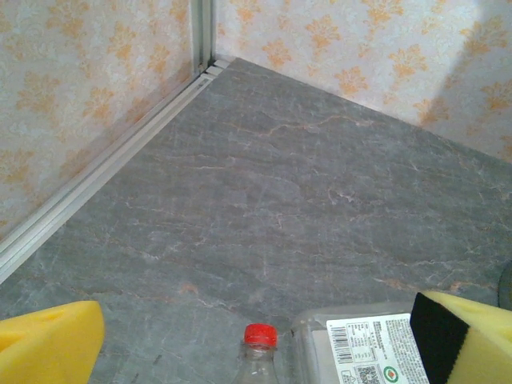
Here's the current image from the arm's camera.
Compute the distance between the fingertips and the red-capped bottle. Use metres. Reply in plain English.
The fingertips are 0.211 metres from the red-capped bottle.
